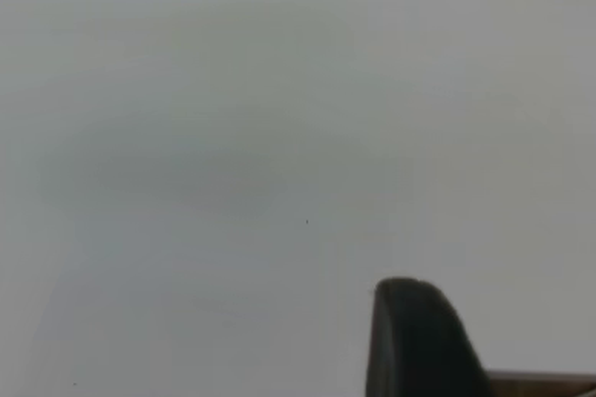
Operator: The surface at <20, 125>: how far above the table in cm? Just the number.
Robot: 0.0
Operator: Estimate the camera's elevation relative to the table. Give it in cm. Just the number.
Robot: 45.3
